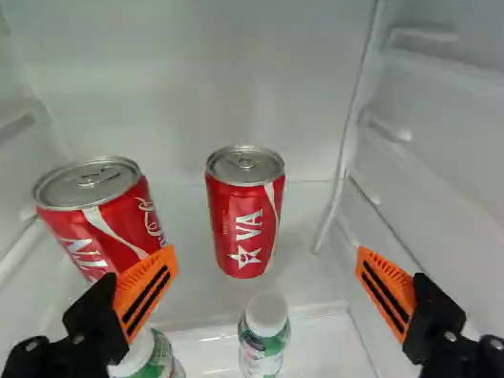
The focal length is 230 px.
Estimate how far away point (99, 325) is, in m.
0.104
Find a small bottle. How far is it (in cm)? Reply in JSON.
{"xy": [264, 331], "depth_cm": 20.2}
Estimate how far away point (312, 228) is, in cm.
40.5
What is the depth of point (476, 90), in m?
0.165
